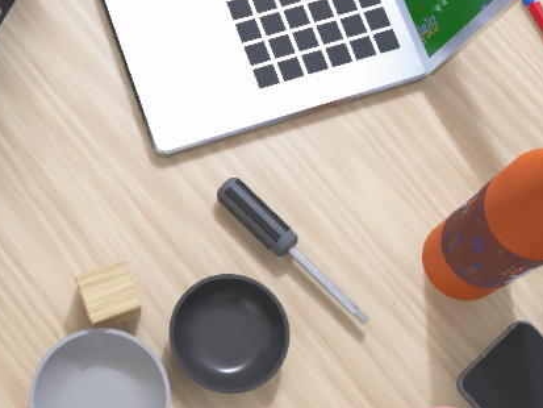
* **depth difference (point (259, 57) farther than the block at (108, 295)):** 92 mm
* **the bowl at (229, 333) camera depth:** 611 mm
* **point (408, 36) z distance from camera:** 693 mm
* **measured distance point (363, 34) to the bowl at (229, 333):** 245 mm
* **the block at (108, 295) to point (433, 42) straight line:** 297 mm
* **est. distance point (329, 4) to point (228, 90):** 104 mm
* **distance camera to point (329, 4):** 690 mm
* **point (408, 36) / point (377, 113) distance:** 62 mm
